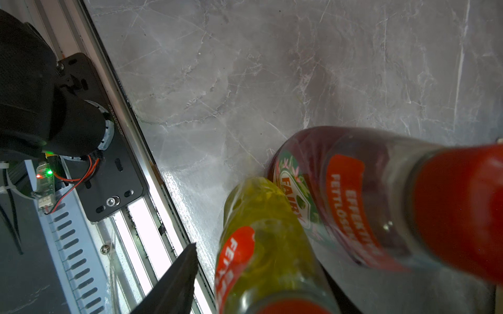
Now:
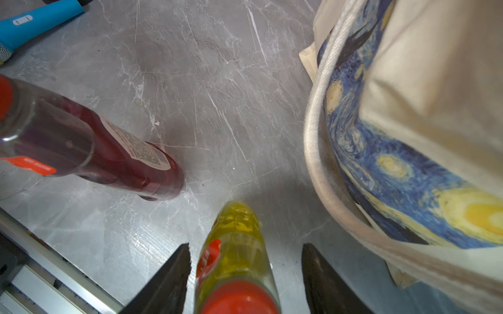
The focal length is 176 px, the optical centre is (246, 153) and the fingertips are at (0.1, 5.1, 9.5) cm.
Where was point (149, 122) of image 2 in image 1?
[301, 123]
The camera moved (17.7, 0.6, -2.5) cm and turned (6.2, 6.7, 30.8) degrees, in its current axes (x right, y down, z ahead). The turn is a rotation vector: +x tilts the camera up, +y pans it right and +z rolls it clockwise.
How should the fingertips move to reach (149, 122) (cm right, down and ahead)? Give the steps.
Same point in image 1: (301, 123)
Lens distortion: small
Without the rotation = (301, 123) rotated by (-6.2, -6.7, -30.8) degrees = (262, 124)
Parallax in x = 262 - 149 = 113 px
Pixels from centre = 262 - 246 = 16 px
Depth = (focal length * move right - pixels from centre * move ahead) / parallax = (176 * 17.7 - 16 * (-2.5)) / 113 = (3115.2 - (-40)) / 113 = 3155.2 / 113 = 27.9 cm
Right of the camera ~ -15.3 cm
Down from the camera ~ -4.7 cm
Offset = (right, down, depth) - fingertips = (-15.3, -4.7, 27.9) - (0.1, 5.1, 9.5) = (-15.4, -9.8, 18.4) cm
If I closed now, would that point be between the fingertips? no
